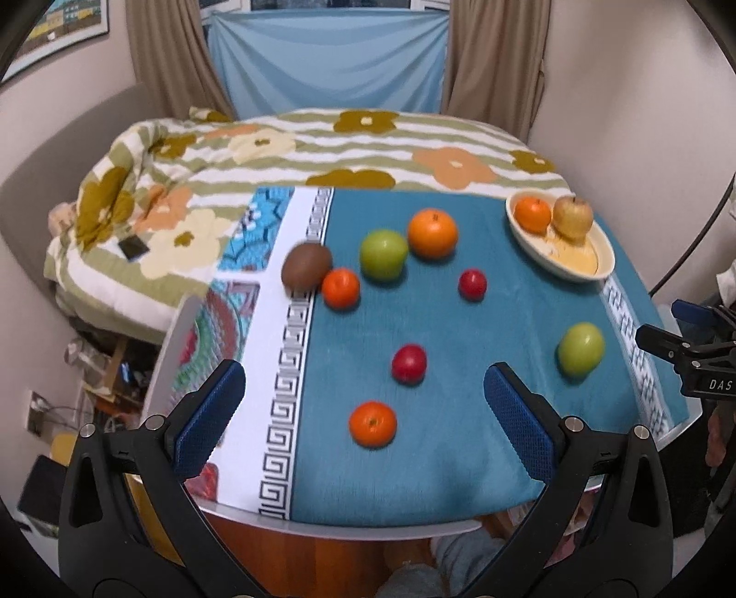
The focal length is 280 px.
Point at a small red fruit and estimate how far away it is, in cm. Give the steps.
Location: (410, 360)
Endpoints: (391, 364), (426, 364)
Apparent size = 426 − 391 = 35 px
Physical size ≈ 2.9 cm
Distance = focal length × physical size ÷ apparent size = 280 × 2.9 ÷ 35 = 23.2 cm
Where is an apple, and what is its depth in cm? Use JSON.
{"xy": [581, 349], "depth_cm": 20.7}
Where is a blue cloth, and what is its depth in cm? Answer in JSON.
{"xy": [277, 61], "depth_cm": 112.6}
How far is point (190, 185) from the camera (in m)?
0.794
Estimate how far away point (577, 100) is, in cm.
79.3
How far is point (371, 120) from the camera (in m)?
1.061
